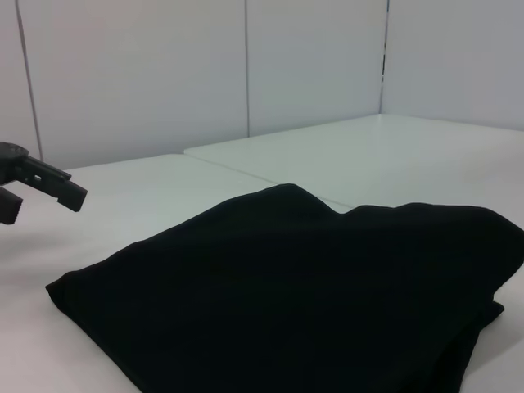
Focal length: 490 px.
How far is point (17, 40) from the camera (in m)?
0.756
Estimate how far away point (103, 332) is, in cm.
33.7
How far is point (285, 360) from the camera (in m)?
0.300
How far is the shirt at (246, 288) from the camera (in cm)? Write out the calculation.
Real size ≈ 35.3 cm
Edge pixels: (46, 288), (499, 288)
Apparent size = 499 − 46 = 453 px
Distance from the camera = focal length × real size / apparent size = 490 × 35.3 / 453 = 38.2 cm
